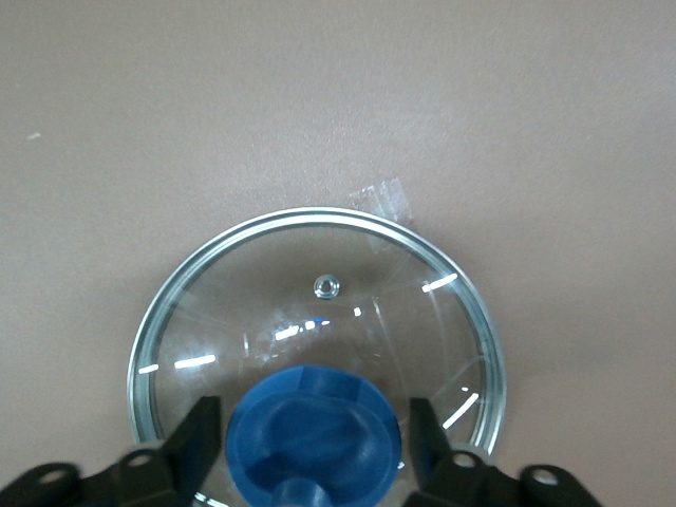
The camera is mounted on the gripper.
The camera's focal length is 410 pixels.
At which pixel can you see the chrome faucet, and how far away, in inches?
There isn't a chrome faucet in this view.
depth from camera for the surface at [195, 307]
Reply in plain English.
That's 7.2 inches.
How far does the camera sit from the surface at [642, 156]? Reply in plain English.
Roughly 7.4 inches.
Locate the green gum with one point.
I don't see the green gum anywhere in the frame.
